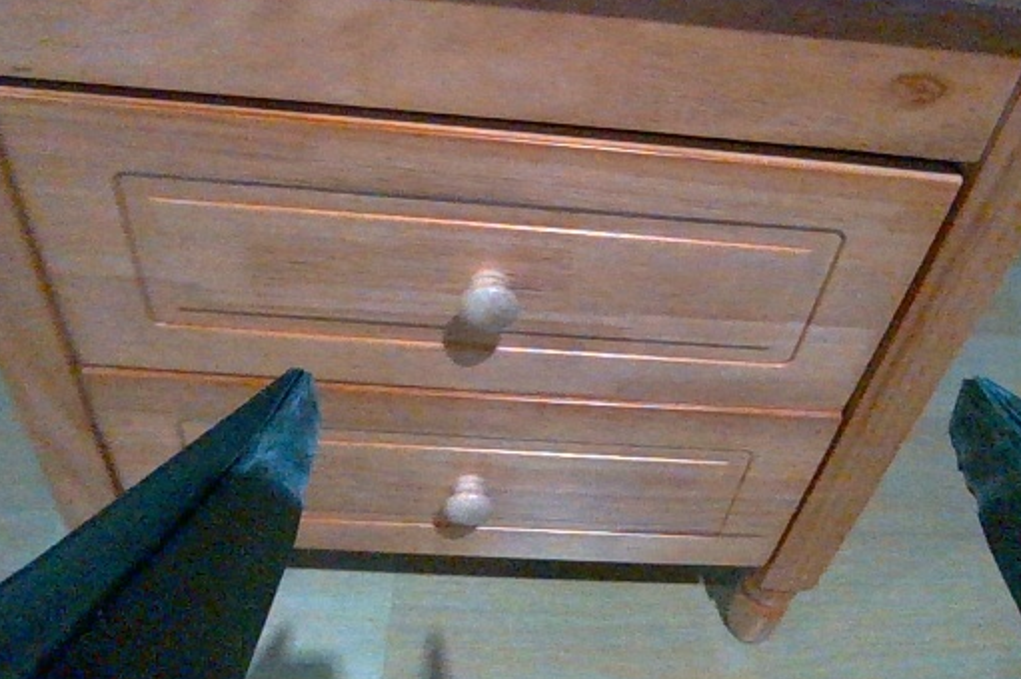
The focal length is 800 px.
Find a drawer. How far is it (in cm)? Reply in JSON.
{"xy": [236, 240], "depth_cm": 32.1}
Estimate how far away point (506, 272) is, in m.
0.334
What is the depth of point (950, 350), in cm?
37.0
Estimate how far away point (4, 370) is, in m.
0.357
